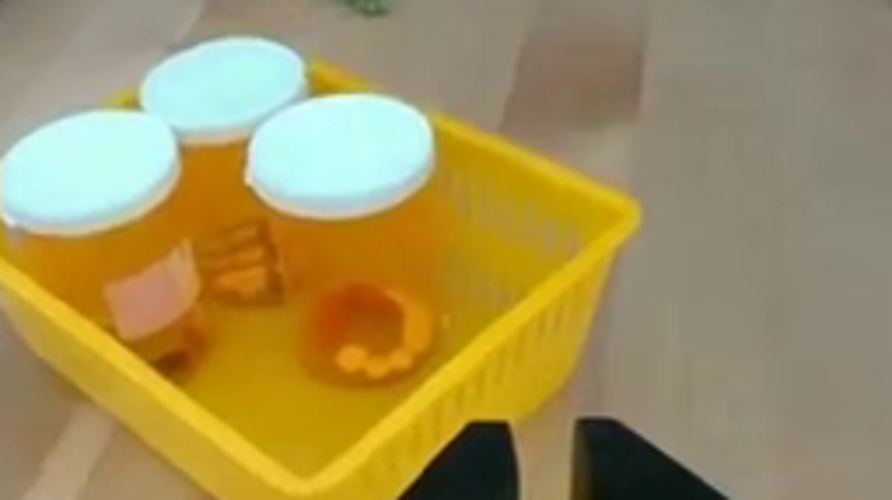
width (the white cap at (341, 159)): 45 mm
